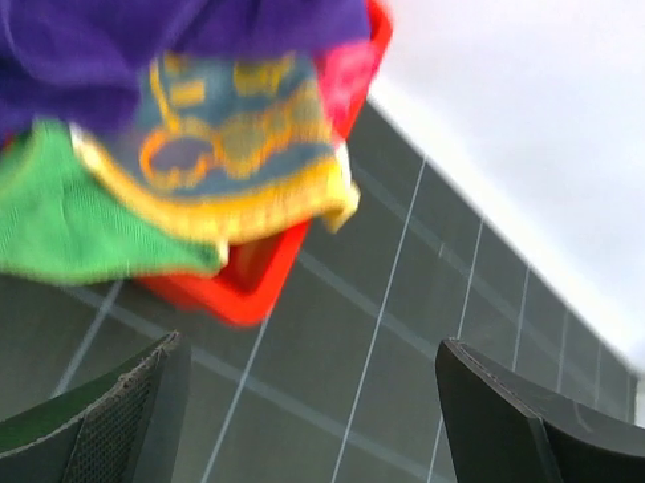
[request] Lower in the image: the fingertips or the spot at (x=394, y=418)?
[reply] the spot at (x=394, y=418)
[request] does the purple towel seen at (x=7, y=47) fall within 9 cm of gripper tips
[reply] no
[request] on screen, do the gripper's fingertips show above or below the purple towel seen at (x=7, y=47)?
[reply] below
